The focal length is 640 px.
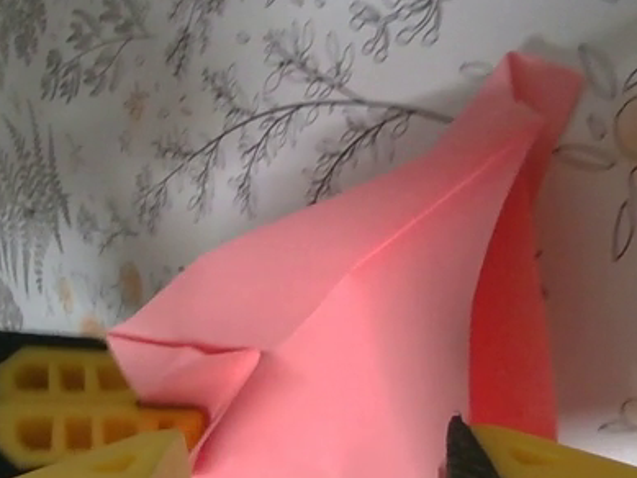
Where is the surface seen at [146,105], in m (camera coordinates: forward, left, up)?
(0.222, 0.060, 0.047)

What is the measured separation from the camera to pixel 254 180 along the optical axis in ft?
0.600

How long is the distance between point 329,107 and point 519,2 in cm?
5.4

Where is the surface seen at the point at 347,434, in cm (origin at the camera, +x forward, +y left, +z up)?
(16.3, -0.7, -4.9)

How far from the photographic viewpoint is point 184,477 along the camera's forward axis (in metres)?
0.092

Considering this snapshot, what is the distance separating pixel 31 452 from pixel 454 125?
0.447ft

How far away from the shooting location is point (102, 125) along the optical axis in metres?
0.251

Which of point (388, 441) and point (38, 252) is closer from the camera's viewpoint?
point (388, 441)

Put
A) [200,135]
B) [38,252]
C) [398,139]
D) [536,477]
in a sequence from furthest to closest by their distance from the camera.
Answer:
[38,252]
[200,135]
[398,139]
[536,477]

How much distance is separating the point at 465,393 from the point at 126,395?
109 millimetres

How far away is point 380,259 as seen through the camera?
0.467 feet

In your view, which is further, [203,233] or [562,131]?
[203,233]

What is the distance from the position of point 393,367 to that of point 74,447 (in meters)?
0.098

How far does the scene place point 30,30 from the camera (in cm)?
29.3

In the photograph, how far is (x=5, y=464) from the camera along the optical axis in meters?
0.164

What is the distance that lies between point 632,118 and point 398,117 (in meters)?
0.050

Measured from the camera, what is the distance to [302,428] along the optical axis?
6.83 inches

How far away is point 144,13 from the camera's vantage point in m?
0.214

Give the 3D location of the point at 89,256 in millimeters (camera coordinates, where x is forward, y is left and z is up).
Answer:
(280, 101, -7)

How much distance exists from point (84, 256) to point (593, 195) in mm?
230

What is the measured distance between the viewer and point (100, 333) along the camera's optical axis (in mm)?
284

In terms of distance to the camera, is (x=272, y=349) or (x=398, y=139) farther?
(x=272, y=349)

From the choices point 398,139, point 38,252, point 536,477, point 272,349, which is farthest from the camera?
point 38,252
